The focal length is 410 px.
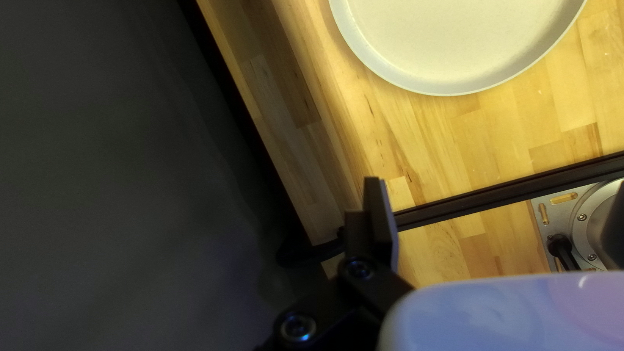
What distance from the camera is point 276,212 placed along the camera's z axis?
71.8 centimetres

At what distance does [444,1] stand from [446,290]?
1.319 feet

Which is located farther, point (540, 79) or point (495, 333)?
point (540, 79)

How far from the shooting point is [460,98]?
0.44 m

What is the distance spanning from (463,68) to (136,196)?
37.8 centimetres

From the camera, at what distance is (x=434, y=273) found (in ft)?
1.72

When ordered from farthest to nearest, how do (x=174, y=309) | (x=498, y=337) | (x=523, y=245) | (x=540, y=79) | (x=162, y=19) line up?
(x=162, y=19), (x=523, y=245), (x=174, y=309), (x=540, y=79), (x=498, y=337)

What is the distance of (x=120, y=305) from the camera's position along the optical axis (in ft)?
1.27

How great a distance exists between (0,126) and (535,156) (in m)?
0.51

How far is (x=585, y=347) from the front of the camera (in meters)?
0.06

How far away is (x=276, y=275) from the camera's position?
64.7 centimetres

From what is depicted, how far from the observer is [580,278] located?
7.4 centimetres

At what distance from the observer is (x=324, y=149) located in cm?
50.1

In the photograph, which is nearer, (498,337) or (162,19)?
(498,337)

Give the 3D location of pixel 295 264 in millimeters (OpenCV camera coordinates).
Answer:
(-23, 129, 579)

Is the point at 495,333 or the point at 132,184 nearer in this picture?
the point at 495,333

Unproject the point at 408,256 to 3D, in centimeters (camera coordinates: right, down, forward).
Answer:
(12.8, 10.7, 52.4)

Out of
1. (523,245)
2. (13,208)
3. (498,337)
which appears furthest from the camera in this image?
(523,245)

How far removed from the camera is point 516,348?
62 mm

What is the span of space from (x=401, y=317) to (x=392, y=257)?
37 mm

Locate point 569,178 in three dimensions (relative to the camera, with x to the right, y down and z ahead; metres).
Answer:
(0.284, 0.003, 0.428)

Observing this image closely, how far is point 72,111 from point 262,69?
20.1 cm

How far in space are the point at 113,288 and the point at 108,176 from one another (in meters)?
0.11
